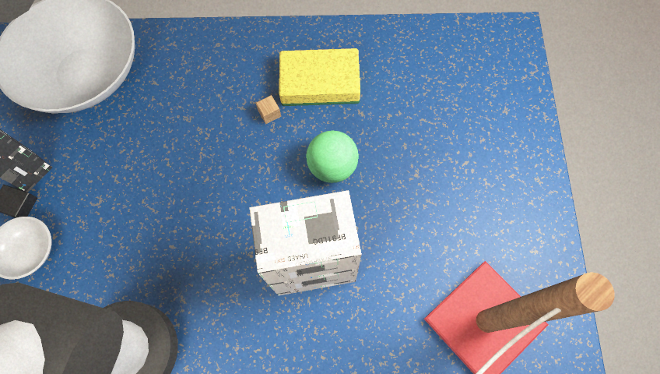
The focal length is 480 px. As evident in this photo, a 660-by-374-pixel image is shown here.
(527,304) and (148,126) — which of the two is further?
(148,126)

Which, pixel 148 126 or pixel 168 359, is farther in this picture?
pixel 148 126

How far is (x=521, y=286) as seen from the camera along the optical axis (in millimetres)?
593

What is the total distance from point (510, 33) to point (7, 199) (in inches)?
28.75

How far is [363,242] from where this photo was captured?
0.61 meters

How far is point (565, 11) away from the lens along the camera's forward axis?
6.110 ft

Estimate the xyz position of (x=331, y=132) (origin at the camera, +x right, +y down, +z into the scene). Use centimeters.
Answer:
(0.2, -6.7, 60.2)

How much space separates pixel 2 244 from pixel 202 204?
0.25 meters

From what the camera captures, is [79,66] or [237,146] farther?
[79,66]

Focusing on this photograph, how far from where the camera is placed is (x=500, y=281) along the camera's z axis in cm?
58.0

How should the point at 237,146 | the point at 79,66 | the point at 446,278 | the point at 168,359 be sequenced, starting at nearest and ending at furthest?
the point at 168,359 → the point at 446,278 → the point at 237,146 → the point at 79,66

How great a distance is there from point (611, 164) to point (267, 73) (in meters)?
1.41

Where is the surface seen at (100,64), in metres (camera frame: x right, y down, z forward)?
(-0.335, -0.179, 0.708)

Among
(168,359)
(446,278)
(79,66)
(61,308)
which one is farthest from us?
(79,66)

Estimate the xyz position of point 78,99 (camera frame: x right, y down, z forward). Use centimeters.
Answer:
(-35.7, -12.4, 68.7)

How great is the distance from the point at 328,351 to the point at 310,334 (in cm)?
2.9

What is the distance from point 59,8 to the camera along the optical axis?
69.6 cm

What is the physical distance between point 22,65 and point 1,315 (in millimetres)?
449

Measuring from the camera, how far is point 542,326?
22.13 inches

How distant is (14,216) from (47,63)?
0.24 m

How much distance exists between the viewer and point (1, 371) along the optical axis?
0.33 metres

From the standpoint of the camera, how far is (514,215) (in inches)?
24.55

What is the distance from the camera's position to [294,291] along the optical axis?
1.922 feet
